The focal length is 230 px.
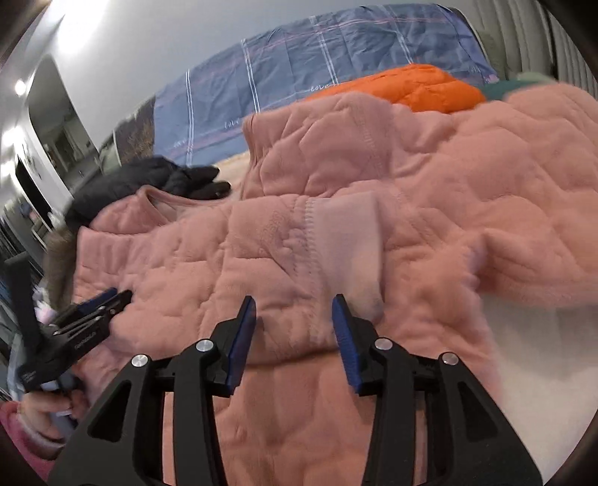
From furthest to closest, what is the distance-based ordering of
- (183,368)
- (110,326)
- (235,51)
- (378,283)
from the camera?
1. (235,51)
2. (110,326)
3. (378,283)
4. (183,368)

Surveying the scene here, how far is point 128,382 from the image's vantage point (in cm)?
5.1

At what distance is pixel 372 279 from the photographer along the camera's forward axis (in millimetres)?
108

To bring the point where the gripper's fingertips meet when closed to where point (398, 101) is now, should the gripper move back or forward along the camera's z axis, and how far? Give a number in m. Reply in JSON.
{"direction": "forward", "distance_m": 0.022}

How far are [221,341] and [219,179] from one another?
1.691 feet

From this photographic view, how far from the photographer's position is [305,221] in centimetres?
12.9

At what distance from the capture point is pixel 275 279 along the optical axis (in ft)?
0.406

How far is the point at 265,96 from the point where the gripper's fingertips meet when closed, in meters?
0.840

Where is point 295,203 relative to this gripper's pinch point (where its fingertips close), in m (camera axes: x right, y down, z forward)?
(-0.001, -0.061, 0.006)

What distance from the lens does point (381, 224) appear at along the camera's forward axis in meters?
0.118

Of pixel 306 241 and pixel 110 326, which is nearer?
pixel 306 241

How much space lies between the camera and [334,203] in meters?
0.127

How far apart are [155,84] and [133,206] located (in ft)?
3.758

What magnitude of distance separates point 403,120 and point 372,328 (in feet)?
0.418

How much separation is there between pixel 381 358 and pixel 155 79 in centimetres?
142.7

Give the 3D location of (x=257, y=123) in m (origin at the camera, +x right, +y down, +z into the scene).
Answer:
(-0.031, -0.096, 0.164)

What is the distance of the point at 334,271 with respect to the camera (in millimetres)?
118

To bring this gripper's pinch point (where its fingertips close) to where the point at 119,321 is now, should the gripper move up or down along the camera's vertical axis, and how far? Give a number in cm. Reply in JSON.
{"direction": "down", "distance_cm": 3.6}

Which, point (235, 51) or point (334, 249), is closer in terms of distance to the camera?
point (334, 249)

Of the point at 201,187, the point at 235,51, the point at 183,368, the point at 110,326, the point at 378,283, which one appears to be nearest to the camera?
the point at 183,368

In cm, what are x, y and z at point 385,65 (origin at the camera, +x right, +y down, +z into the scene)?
(31.6, -63.0, 58.3)

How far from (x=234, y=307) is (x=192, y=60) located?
1.201m

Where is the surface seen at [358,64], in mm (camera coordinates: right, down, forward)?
(219, -637, 609)

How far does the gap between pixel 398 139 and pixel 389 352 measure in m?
0.123

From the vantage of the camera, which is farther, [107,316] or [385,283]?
[107,316]

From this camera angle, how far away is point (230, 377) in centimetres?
6.6

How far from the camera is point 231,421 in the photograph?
0.085 metres
